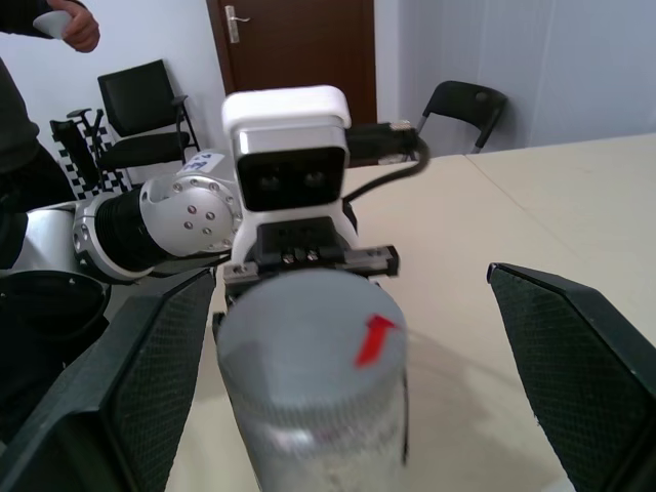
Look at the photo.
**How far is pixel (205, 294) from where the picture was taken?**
9.6 cm

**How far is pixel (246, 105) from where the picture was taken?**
14.9 cm

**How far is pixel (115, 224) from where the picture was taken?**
26.9 cm

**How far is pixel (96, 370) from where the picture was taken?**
6.0 cm

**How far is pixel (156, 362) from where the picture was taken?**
6.8 cm

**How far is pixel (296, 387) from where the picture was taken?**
9.1 cm

